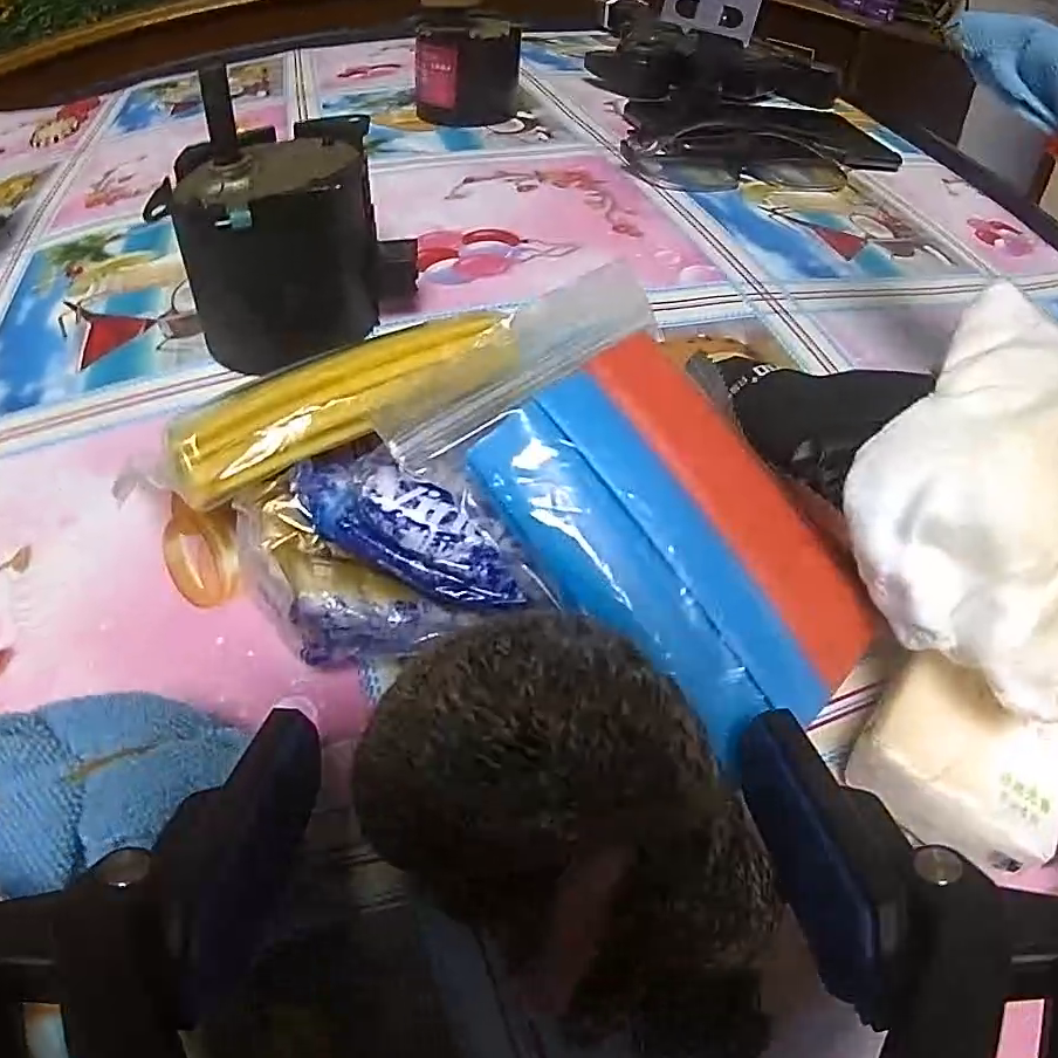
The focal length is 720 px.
| the bagged blue cloth at (397, 537) grip opening (centimetres) | 2.0 |
| estimated 3D distance, the yellow roll at (338, 409) to the white towel at (1041, 537) (centimetres) | 14.8 |
| the tissue pack at (959, 771)–the blue knit cloth at (69, 783) distance (centimetres) | 16.8 |
